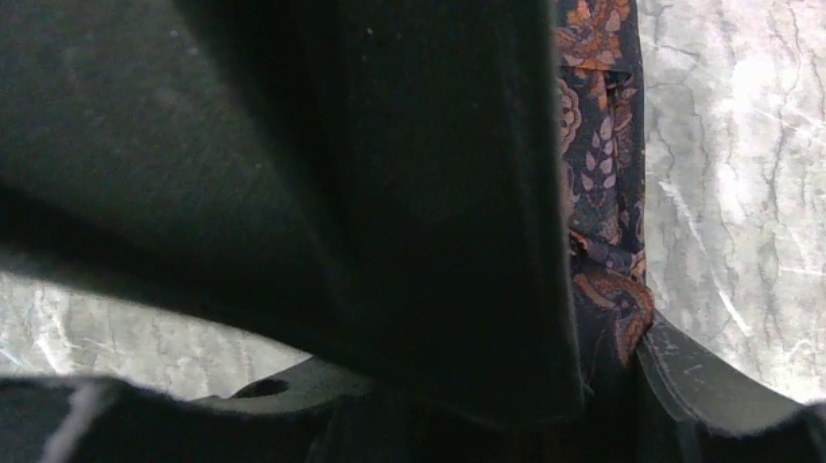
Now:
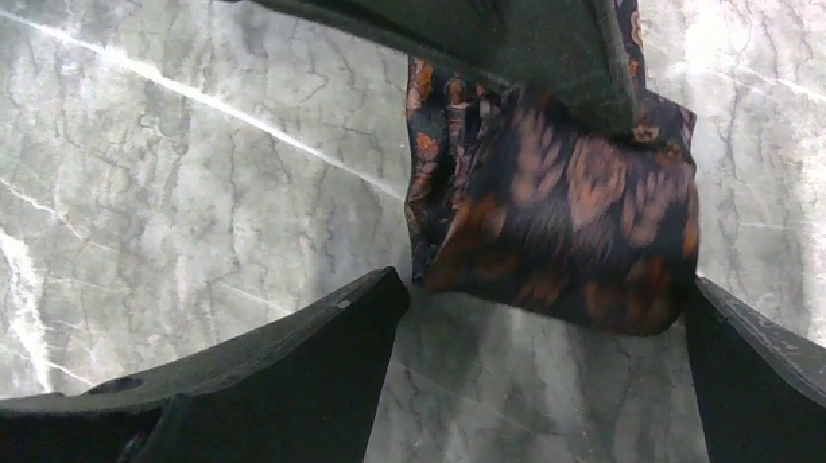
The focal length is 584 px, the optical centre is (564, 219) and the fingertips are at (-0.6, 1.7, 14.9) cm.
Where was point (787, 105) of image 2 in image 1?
out of view
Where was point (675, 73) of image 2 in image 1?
[722, 110]
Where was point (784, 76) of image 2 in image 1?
out of view
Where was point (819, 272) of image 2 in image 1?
out of view
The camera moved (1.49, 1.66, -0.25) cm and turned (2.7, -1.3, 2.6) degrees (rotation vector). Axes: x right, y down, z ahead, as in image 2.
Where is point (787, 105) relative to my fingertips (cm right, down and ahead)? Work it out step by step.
Match in image 1: out of view, so can't triangulate
Depth ≈ 16.4 cm
Right of the camera = (x − centre x) × depth / focal length = (787 − 564) × 16.4 / 584 = 6.3 cm
Down from the camera = (y − centre y) × depth / focal length = (105 − 219) × 16.4 / 584 = -3.2 cm
From the fingertips = (right, down, depth) − fingertips = (6.3, -3.2, 16.4) − (-0.6, 1.7, 14.9) = (6.9, -4.9, 1.5) cm
Would the fingertips close on that exact spot? no
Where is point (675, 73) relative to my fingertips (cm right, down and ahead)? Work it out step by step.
Match in image 1: (722, 110)
Lens distortion: small
Without the rotation = (722, 110) rotated by (-2.7, 1.3, -2.6) degrees = (730, 130)
Parallax in y = 130 − 73 = 57 px
Pixels from centre = 130 − 219 = -89 px
Depth = (focal length × move down − pixels from centre × move ahead) / parallax = (584 × 1.66 − (-89) × (-0.25)) / 57 = (969.44 − 22.25) / 57 = 947.19 / 57 = 16.6 cm
Right of the camera = (x − centre x) × depth / focal length = (675 − 564) × 16.6 / 584 = 3.2 cm
Down from the camera = (y − centre y) × depth / focal length = (73 − 219) × 16.6 / 584 = -4.2 cm
From the fingertips = (right, down, depth) − fingertips = (3.2, -4.2, 16.6) − (-0.6, 1.7, 14.9) = (3.8, -5.9, 1.7) cm
Would the fingertips close on that exact spot? no
